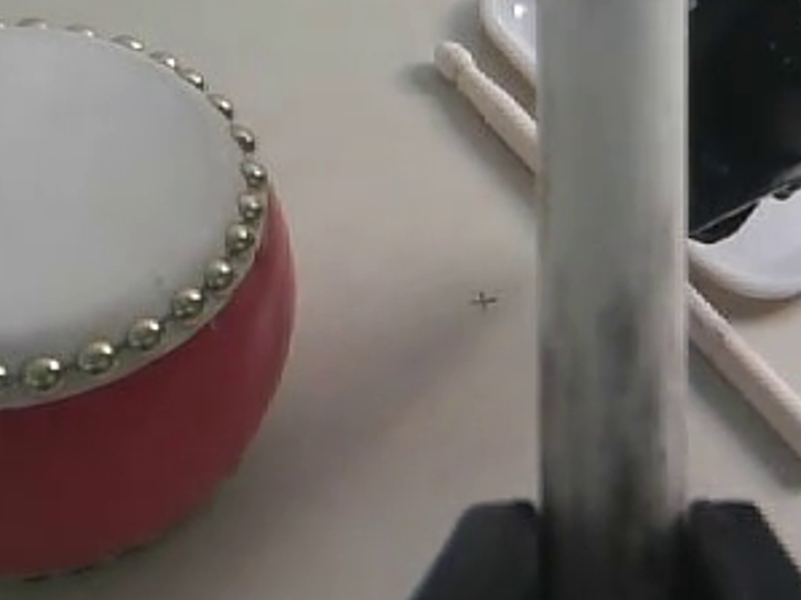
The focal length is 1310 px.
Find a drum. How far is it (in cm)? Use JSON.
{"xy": [22, 261], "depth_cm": 30.6}
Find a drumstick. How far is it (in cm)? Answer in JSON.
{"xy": [719, 341], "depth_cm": 46.3}
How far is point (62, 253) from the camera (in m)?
0.31
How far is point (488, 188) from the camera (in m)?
0.49
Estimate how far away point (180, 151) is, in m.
0.34
